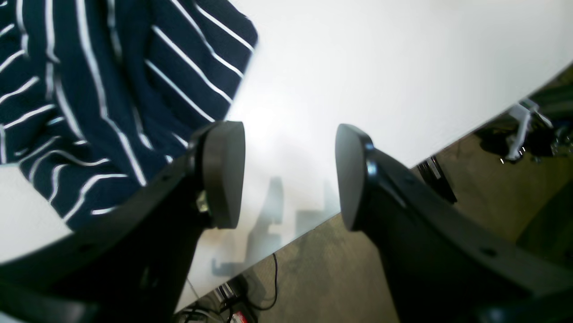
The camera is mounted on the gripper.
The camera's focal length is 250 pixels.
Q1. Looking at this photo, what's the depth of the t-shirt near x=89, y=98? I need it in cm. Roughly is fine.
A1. 22 cm

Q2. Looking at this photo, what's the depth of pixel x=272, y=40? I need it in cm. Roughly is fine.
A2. 26 cm

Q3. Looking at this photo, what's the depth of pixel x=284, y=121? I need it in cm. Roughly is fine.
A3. 26 cm

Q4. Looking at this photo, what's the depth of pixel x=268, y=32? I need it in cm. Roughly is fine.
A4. 26 cm

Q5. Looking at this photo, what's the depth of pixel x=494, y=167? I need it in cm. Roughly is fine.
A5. 106 cm

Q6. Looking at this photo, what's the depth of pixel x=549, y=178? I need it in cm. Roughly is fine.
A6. 111 cm

